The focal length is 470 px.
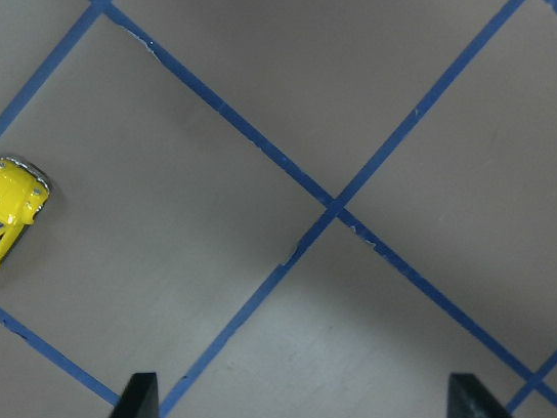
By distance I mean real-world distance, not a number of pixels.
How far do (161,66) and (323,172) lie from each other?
141 mm

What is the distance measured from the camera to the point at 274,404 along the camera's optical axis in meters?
0.376

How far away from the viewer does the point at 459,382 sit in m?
0.139

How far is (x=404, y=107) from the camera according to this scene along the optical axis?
358mm

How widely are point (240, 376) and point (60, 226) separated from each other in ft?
0.582

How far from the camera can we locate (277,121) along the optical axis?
35.0 cm

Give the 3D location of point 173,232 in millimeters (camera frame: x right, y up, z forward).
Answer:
(-78, -17, 351)

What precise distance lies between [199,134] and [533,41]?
0.261 metres

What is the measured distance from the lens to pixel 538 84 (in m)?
0.367

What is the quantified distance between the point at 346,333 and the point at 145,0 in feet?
0.947

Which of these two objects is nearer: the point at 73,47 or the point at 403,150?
the point at 73,47

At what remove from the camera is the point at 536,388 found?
0.398 meters

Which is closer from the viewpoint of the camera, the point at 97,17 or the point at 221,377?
the point at 97,17

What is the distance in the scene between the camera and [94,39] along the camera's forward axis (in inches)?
12.96

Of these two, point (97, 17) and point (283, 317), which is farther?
point (283, 317)

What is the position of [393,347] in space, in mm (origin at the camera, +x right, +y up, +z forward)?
(92, -111, 381)

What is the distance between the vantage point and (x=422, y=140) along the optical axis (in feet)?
1.190

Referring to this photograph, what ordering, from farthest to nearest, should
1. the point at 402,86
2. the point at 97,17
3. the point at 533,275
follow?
the point at 533,275, the point at 402,86, the point at 97,17

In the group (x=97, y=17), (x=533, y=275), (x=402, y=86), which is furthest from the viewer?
(x=533, y=275)

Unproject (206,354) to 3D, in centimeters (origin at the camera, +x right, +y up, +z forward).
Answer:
(-5.6, -11.3, 36.6)

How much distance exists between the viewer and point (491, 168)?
0.371 meters

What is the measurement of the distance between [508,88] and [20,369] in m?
0.426

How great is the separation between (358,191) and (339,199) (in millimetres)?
16
